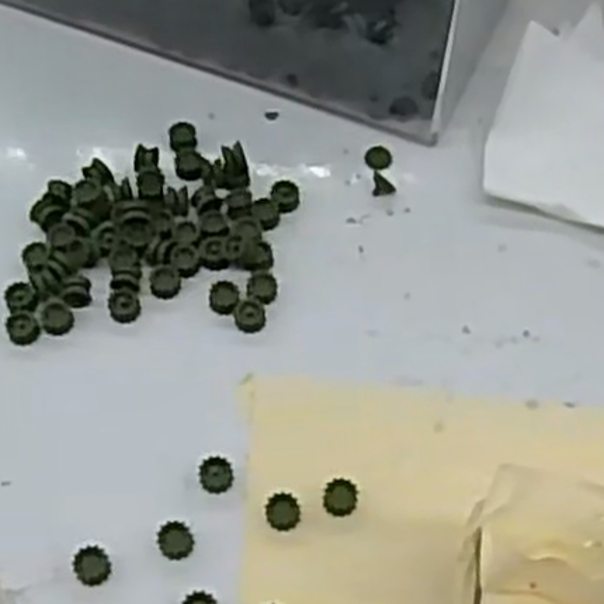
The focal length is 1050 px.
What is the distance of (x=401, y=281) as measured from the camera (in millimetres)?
301

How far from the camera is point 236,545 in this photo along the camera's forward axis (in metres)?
0.259

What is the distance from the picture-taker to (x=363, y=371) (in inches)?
11.25

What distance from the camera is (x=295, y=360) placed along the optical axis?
287 millimetres

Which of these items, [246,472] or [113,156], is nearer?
[246,472]

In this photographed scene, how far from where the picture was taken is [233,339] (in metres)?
0.290

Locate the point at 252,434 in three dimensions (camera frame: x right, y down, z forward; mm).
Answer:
(-13, 35, 276)

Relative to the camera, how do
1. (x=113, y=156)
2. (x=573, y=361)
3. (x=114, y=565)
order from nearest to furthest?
(x=114, y=565), (x=573, y=361), (x=113, y=156)

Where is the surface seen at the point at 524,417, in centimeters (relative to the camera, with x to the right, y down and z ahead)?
(6.0, 3.1, 27.9)

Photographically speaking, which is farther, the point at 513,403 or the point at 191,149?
the point at 191,149

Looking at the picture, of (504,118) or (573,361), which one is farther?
(504,118)

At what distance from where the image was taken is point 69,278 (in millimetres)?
296

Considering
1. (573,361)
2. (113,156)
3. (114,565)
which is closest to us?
(114,565)

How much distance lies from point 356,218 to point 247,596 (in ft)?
0.387

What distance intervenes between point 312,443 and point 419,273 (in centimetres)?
6.1

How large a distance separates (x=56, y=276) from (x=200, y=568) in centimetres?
9.4

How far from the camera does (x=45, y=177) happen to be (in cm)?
31.5

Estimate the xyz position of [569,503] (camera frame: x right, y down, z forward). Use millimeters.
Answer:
(59, 45, 228)

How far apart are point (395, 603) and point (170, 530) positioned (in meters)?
0.058

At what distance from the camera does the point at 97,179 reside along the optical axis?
12.32 inches

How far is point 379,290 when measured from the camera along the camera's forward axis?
0.299 meters

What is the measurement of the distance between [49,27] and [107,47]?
22 millimetres

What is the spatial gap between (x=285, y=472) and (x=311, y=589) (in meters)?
0.032
